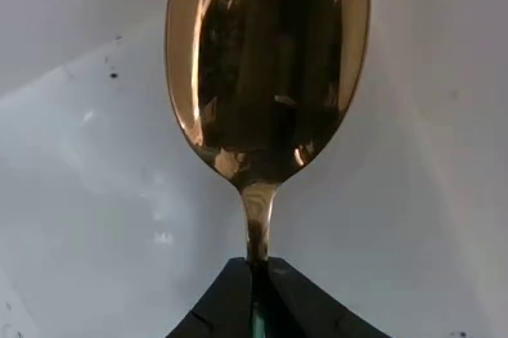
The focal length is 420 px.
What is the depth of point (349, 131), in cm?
11.9
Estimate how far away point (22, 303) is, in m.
0.129
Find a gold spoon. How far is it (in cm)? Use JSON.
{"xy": [268, 77], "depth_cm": 9.7}
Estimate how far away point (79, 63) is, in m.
0.119
